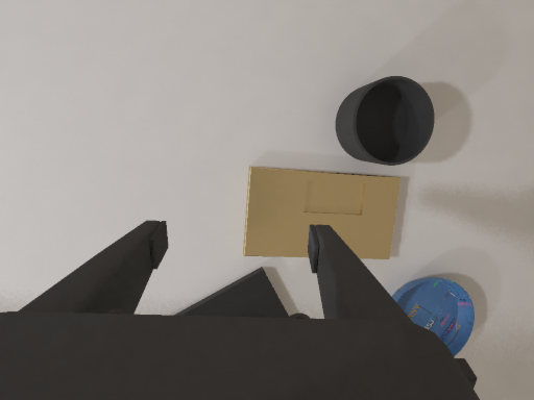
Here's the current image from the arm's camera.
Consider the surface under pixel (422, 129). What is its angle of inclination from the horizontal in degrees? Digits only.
89
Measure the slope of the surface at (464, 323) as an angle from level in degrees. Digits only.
72
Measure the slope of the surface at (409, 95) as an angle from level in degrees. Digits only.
89
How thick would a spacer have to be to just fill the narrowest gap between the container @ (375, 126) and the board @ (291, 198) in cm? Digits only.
1.0
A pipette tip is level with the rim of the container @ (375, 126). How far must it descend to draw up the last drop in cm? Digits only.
2.8
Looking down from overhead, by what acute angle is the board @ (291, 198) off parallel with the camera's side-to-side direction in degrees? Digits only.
5
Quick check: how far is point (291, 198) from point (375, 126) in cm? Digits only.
8.4
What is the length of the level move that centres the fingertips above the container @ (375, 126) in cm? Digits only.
12.5
